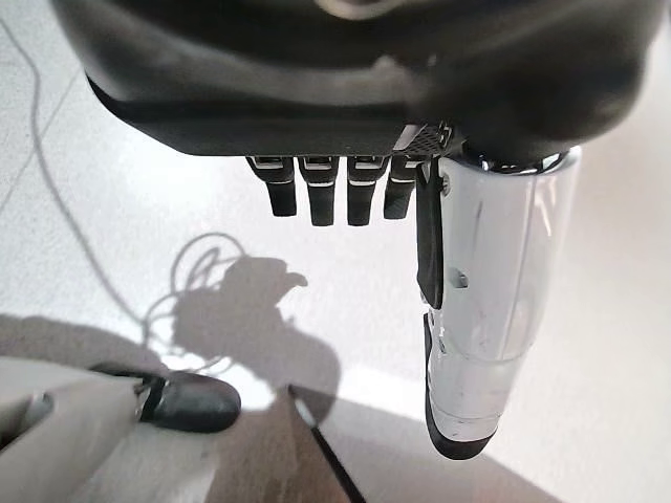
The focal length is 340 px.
distance camera the point at 623,396
Report lengths in inches. Answer in a sentence. From where the picture was taken, the point at 623,396 is about 25.8in away.
distance camera the point at 34,160
Report lengths in inches. Answer in a sentence. From where the picture was taken, the point at 34,160 is about 17.7in away.
distance camera the point at 198,244
Report lengths in inches. Answer in a sentence. From where the picture was taken, the point at 198,244 is about 19.2in away.
distance camera the point at 28,268
Report lengths in inches. Answer in a sentence. From where the picture was taken, the point at 28,268 is about 16.4in away.
distance camera the point at 95,357
Report lengths in inches. Answer in a sentence. From where the picture was taken, the point at 95,357 is about 16.3in away.
